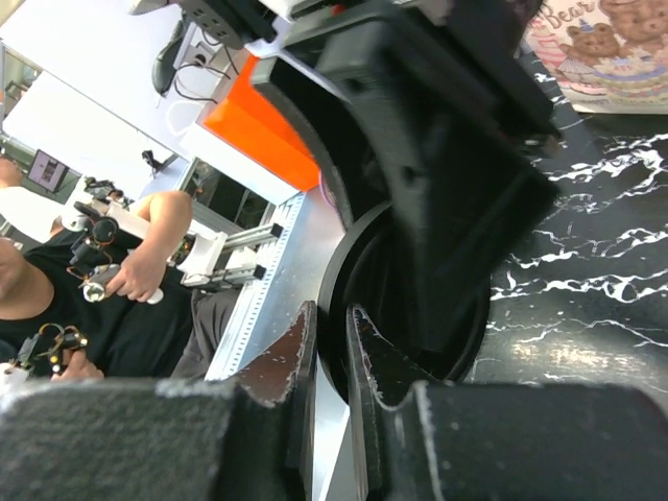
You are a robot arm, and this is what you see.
Assess if the spot at 574,78 is at a larger distance from the camera than the spot at 124,80. Reply YES or NO.
NO.
What distance is the spot at 162,363 from the camera at?
1.044 meters.
Please compute the straight-line distance between the spot at 437,71 and the spot at 574,78.
0.428 meters.
Need depth of the spot at 340,17 from the camera.
0.113 meters.
I'm wondering how far the spot at 243,290 is from the spot at 124,80.
1.688 meters.
Which is more close to camera, the spot at 437,71 or the spot at 243,290?
The spot at 437,71.
Give me the range from the camera to the spot at 255,124.
0.774 meters.
